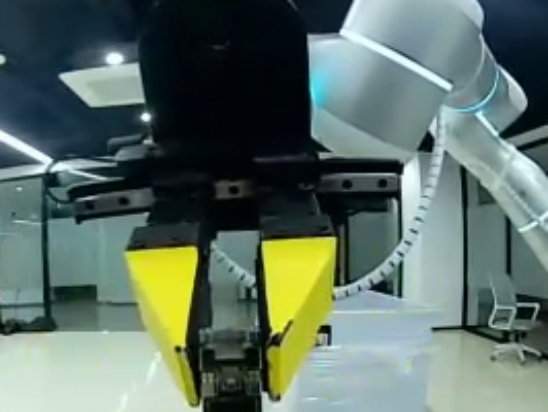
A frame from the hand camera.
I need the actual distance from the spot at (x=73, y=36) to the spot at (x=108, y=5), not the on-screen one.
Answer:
Best guess: 48.7 centimetres.
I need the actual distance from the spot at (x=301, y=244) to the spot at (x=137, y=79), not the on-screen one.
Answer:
Best guess: 369.0 centimetres.
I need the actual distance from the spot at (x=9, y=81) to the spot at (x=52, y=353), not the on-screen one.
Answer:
Best guess: 291.8 centimetres.
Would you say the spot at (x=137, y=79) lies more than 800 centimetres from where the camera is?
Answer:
no
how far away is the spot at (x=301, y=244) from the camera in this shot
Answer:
Roughly 13.7 centimetres.
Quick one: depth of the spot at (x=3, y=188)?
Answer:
Roughly 545.1 centimetres from the viewpoint.
